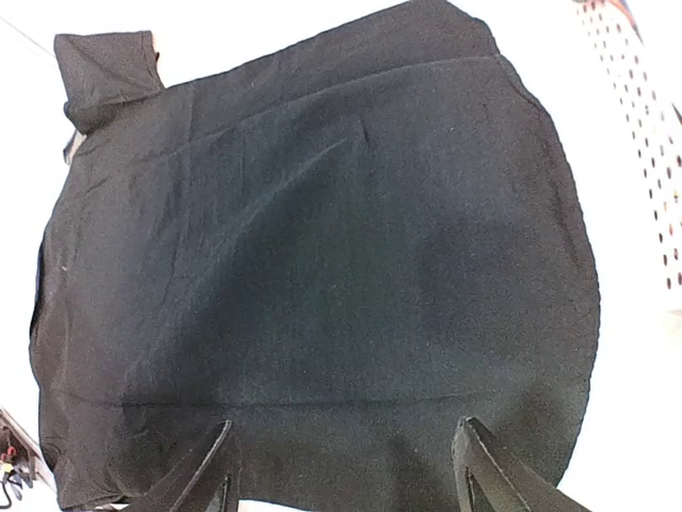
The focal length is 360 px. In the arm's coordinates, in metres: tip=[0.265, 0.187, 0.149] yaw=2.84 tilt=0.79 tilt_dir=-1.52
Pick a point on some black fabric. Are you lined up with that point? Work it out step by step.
Black fabric: pixel (318, 245)
Spot straight below the gripper: (419, 394)
Error right in the image: about -0.069 m
Error up in the image: about 0.110 m
Image right, in the arm's axes = (cos(yaw), sin(yaw)) = (cos(2.84), sin(2.84)) = (-0.955, 0.297)
Image up, in the arm's axes = (-sin(yaw), cos(yaw)) = (-0.297, -0.955)
Move = error right * image right + error up * image up = -0.069 * (-0.955, 0.297) + 0.110 * (-0.297, -0.955) = (0.033, -0.126) m
Target = tip + move = (0.265, 0.187) + (0.033, -0.126) = (0.298, 0.061) m
Distance to move = sqrt(0.033^2 + (-0.126)^2) = 0.130 m
Lined up (within 0.02 m)? 0.130 >= 0.02, so no
